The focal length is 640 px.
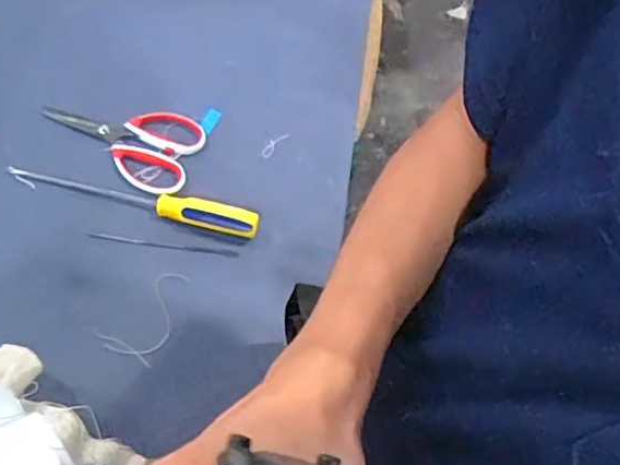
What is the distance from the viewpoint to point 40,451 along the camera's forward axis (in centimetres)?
48.4

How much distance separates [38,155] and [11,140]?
4.7cm

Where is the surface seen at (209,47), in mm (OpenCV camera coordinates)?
(-194, -334, 1226)

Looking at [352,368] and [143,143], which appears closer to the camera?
[352,368]

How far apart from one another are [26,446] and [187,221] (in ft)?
1.034

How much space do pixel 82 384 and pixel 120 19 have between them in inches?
25.22

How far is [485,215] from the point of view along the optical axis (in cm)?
33.4

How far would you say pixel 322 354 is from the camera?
28.5cm

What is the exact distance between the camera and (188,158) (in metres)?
0.751

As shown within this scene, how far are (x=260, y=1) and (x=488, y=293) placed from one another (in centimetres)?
109.2

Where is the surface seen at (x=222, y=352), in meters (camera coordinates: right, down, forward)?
(-0.094, 0.127, 0.660)

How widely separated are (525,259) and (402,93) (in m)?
1.677

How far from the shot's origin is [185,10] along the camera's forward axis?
111.9 cm

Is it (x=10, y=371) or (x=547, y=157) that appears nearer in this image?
(x=547, y=157)

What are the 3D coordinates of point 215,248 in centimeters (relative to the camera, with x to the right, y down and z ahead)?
(-10.7, 1.9, 70.8)

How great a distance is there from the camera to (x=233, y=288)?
0.686m

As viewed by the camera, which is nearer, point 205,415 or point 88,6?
point 205,415

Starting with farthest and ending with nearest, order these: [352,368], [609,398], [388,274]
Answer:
[388,274] → [352,368] → [609,398]

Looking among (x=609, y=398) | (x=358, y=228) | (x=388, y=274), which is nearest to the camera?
(x=609, y=398)

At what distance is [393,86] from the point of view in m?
1.899

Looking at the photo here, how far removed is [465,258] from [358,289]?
60 millimetres

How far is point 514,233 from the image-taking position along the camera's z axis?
297mm

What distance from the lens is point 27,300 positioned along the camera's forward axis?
2.120ft
